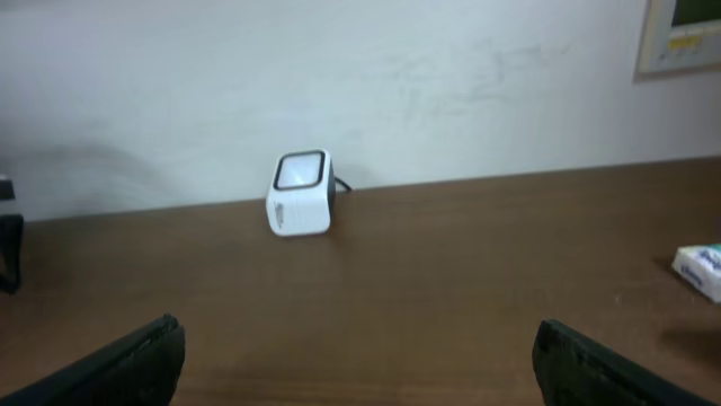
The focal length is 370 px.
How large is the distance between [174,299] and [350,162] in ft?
1.12

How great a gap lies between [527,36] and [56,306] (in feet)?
2.40

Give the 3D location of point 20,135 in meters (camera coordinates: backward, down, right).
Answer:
(-0.678, -0.123, -0.629)

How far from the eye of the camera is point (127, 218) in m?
0.69

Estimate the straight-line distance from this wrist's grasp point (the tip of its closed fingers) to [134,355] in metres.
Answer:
0.05

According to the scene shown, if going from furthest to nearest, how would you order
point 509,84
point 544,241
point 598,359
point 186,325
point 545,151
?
point 545,151 → point 509,84 → point 544,241 → point 186,325 → point 598,359

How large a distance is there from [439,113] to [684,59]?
338mm

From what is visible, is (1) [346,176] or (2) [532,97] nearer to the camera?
(2) [532,97]

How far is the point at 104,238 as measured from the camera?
0.63 metres

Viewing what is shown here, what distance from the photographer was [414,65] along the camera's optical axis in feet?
1.81

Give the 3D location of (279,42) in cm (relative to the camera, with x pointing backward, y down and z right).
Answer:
(-55.7, -24.4, -11.8)

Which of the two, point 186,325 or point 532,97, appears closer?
point 186,325

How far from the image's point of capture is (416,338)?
1.084 feet

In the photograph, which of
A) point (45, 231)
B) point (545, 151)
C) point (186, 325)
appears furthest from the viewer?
point (45, 231)

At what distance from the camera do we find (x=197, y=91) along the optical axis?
1.985 feet

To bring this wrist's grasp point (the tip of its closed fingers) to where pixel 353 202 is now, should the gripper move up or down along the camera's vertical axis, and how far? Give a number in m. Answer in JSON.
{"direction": "up", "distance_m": 0.034}

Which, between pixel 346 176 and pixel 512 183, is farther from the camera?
pixel 346 176

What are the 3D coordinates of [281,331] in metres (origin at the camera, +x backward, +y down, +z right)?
(-0.366, 0.129, -0.076)

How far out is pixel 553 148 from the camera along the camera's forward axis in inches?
23.12

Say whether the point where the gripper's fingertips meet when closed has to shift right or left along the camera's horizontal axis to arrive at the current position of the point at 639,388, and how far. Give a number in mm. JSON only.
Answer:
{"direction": "right", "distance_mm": 48}

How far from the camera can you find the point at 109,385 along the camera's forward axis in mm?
68

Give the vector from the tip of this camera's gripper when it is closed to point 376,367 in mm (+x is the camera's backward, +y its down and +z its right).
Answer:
(-215, 105, 17)

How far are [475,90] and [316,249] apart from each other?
34.1 centimetres

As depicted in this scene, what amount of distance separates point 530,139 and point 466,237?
0.23 metres

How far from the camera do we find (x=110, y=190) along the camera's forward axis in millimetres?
711

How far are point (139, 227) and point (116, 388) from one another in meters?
0.67

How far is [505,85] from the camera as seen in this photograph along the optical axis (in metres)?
0.55
